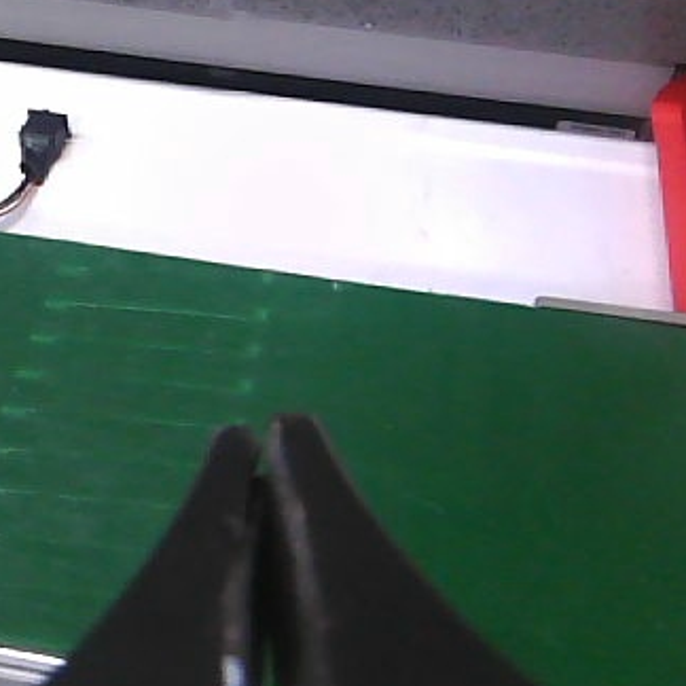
Question: Give me the range from the camera to the small black connector at (x=43, y=136). [centimetres]
Answer: 51.9 centimetres

Question: How far left or right should I steer the arm to line up with the small black connector at (x=43, y=136) (centimetres)?
Answer: Left 11.2 centimetres

